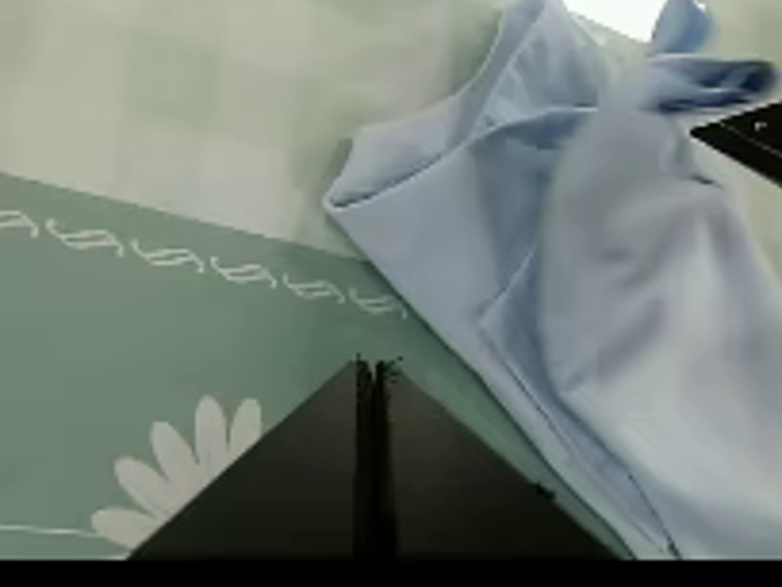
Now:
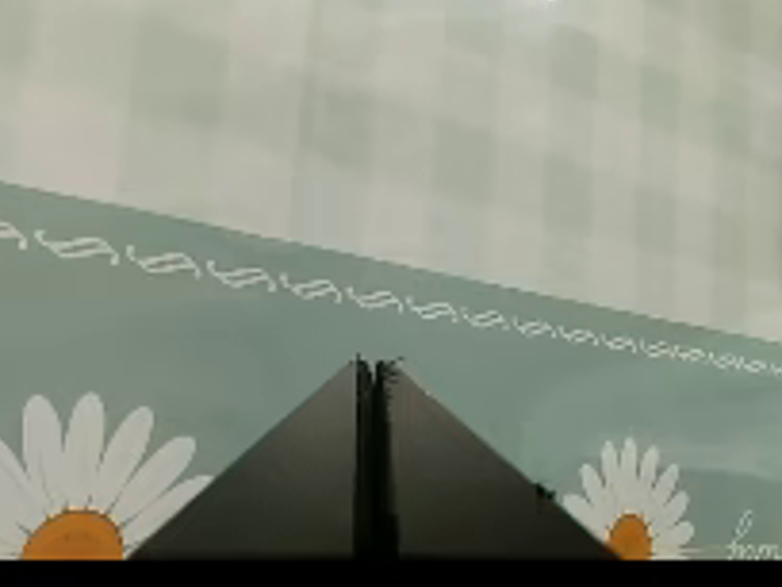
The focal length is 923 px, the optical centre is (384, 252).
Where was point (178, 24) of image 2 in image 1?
[333, 90]
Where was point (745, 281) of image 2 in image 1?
out of view
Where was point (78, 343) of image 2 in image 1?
[247, 355]
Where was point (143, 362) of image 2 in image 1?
[300, 374]
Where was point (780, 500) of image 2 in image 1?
out of view
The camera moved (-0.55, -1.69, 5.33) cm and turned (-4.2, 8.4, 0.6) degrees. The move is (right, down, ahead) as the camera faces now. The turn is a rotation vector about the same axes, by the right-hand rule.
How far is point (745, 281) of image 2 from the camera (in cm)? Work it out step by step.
In image 1: out of view, so can't triangulate
Depth by eye ~ 59.7 cm
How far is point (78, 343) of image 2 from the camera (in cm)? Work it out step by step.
In image 1: (247, 355)
Lens distortion: small
Corrected for the turn = (247, 355) rotated by (4.2, -8.4, -0.6) degrees = (107, 291)
Shift in y = 291 - 343 = -52 px
Pixels from centre = 291 - 252 = 39 px
Depth = (focal length * move down - pixels from centre * move ahead) / shift = (923 * (-1.69) - 39 * 5.33) / (-52) = (-1559.87 - 207.87) / (-52) = -1767.74 / (-52) = 34.0 cm
